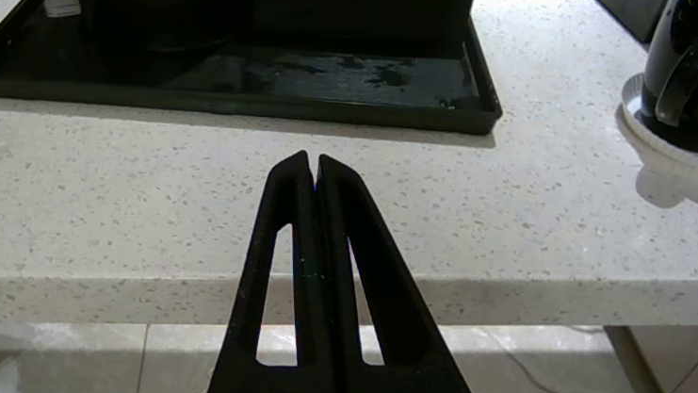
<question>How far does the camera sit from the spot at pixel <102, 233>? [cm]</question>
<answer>~32 centimeters</answer>
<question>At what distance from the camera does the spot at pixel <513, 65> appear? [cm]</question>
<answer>~49 centimeters</answer>
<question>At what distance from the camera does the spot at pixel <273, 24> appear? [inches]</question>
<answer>~19 inches</answer>
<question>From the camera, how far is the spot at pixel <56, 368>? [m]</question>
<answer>~1.15 meters</answer>
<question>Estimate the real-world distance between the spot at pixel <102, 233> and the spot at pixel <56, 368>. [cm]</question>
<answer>~101 centimeters</answer>
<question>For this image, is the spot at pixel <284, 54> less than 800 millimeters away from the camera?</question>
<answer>Yes</answer>
